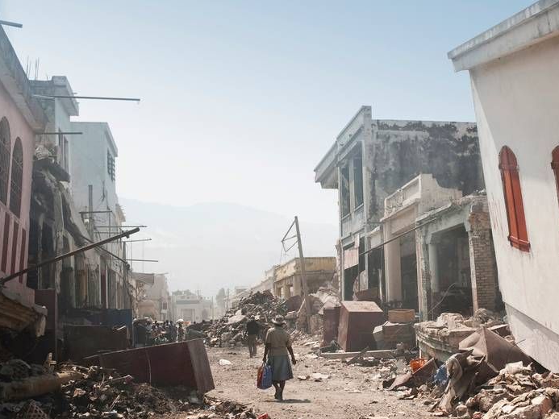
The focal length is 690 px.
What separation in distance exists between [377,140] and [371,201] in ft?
7.75

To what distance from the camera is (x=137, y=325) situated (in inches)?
897

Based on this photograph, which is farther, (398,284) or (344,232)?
(344,232)

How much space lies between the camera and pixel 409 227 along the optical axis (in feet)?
74.9

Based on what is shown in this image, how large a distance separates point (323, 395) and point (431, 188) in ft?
34.7

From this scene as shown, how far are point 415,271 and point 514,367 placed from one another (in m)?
15.1

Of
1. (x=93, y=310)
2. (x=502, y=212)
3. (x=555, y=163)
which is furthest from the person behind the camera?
(x=93, y=310)

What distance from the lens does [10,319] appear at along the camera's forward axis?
10.6m

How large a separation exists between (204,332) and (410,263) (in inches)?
394

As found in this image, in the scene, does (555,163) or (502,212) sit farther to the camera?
(502,212)

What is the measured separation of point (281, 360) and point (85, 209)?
993 inches

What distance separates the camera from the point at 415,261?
80.1ft

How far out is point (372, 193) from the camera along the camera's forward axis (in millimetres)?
26080

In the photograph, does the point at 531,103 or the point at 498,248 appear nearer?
the point at 531,103

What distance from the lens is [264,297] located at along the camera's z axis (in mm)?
36307

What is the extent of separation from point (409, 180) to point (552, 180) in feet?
55.7

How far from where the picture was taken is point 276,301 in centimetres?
3537

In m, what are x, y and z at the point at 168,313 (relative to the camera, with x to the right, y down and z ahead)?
(-11.31, 10.77, 70.58)

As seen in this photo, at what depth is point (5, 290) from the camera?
10.2 m

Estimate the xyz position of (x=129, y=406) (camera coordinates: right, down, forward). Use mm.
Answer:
(-2020, 2665, 9225)

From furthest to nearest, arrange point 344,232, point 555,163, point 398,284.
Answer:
1. point 344,232
2. point 398,284
3. point 555,163

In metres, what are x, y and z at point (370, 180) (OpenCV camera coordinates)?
(3.47, -1.08, 26.01)

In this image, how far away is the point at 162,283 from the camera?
69.5 meters
